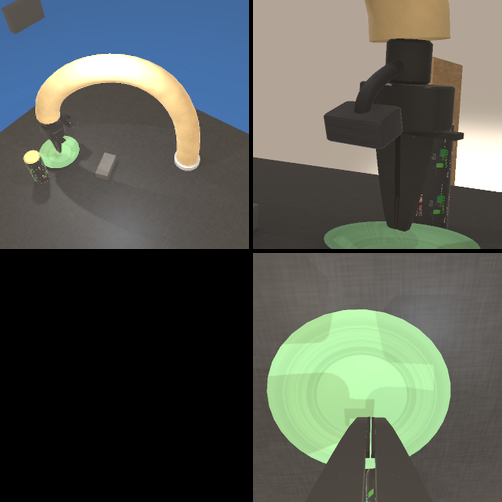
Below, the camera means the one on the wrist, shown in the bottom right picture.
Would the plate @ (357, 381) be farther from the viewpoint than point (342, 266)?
yes

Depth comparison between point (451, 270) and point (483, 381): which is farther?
point (483, 381)

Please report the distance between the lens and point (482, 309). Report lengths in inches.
4.4

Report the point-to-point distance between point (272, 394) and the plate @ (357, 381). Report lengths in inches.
2.7

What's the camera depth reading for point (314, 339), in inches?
3.8

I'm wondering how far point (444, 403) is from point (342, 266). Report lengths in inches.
5.1

